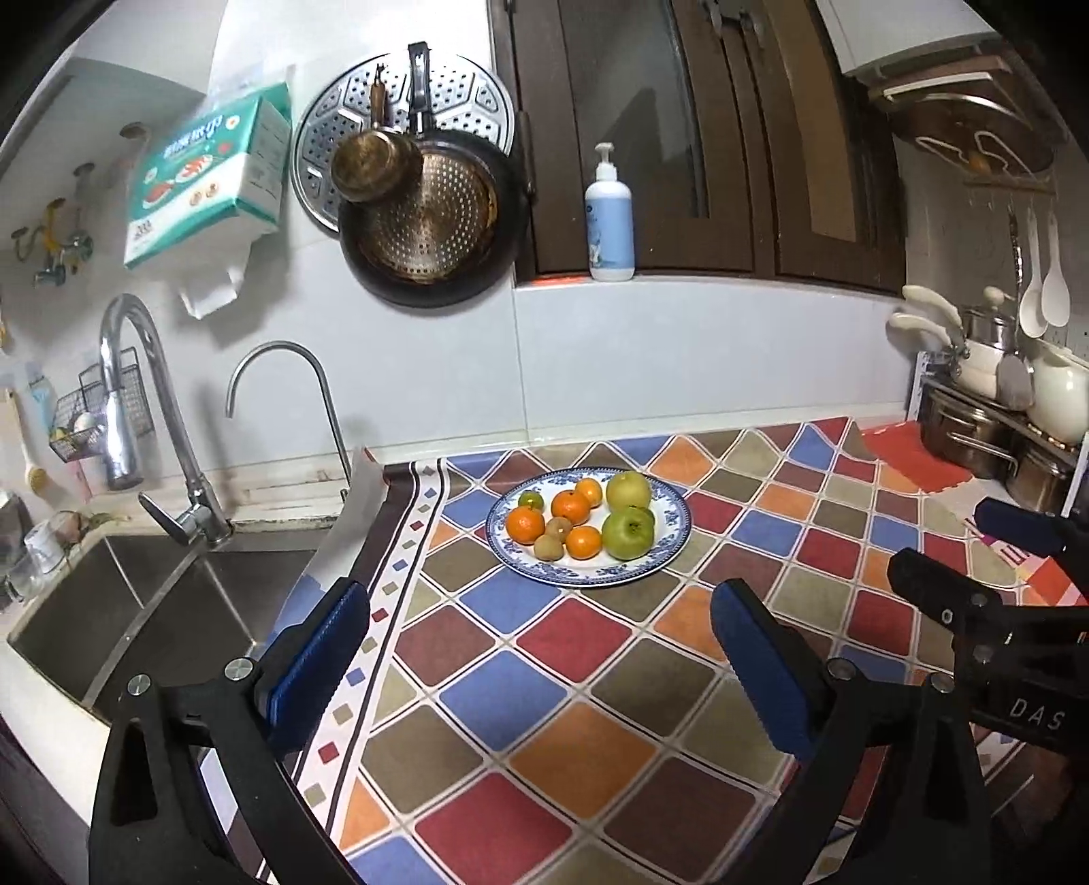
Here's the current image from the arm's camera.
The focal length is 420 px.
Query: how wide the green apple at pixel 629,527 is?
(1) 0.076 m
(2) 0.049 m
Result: 2
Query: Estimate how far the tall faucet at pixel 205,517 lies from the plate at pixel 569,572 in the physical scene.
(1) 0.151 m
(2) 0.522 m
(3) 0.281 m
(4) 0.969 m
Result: 2
